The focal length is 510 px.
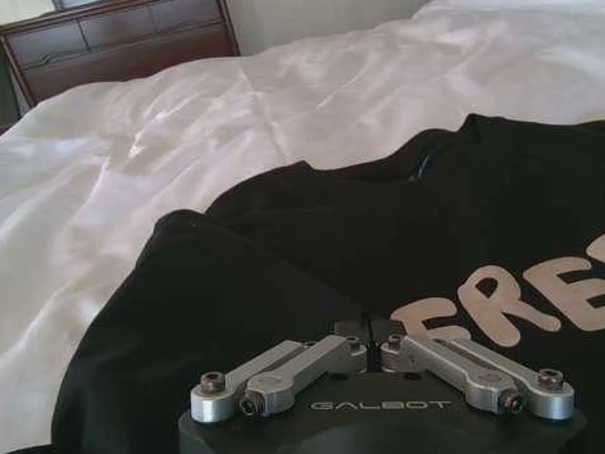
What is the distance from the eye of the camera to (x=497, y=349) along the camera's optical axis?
215 mm

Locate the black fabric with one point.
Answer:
(503,194)

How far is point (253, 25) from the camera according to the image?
3.211 meters

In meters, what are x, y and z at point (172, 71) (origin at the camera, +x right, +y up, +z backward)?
(-0.320, 0.385, -1.263)

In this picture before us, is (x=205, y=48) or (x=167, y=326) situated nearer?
(x=167, y=326)

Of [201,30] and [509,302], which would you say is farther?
[201,30]

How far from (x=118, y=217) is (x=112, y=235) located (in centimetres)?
3.1

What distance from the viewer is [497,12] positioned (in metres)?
0.997

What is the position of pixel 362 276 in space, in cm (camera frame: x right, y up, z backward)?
(3.3, -2.7, -27.6)

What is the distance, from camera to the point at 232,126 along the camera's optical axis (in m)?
0.622

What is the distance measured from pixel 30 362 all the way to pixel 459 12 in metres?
1.198

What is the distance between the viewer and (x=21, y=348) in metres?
0.291

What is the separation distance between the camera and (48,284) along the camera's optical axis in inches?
14.92

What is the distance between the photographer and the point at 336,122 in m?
0.552

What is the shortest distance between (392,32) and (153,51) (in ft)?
6.212

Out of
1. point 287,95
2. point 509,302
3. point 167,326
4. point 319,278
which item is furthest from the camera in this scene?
point 287,95

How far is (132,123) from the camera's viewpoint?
870mm

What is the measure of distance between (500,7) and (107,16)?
2.131 metres
